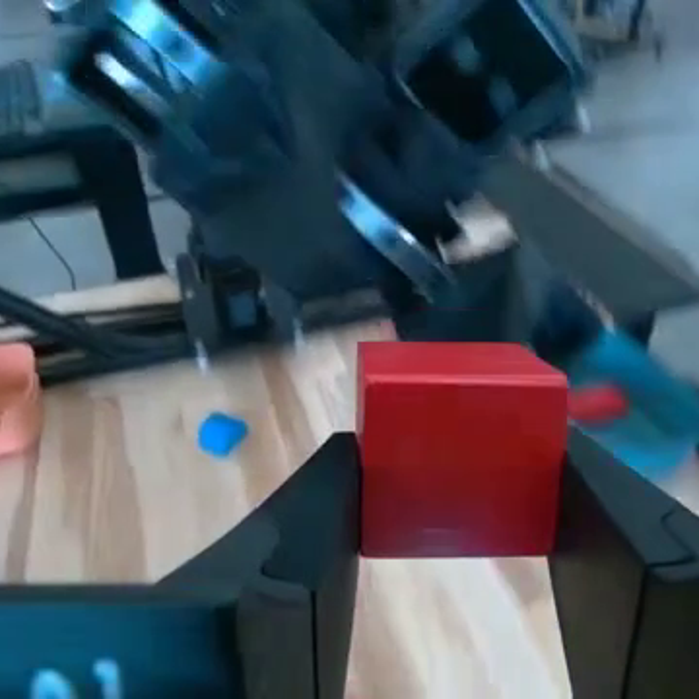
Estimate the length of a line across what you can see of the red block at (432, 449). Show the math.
True span ≈ 2.9 cm
Endpoints: (362, 449), (564, 449)
Span in the image = 564 − 362 = 202 px
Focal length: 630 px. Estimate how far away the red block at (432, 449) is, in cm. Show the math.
Distance from the camera = focal length × true span ÷ span in the image = 630 × 2.9 ÷ 202 = 9.0 cm
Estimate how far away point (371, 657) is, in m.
0.44
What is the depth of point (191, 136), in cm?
17.3
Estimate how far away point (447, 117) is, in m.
0.21
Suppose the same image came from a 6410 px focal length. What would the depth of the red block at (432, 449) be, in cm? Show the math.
Distance from the camera = focal length × true span ÷ span in the image = 6410 × 2.9 ÷ 202 = 92.0 cm
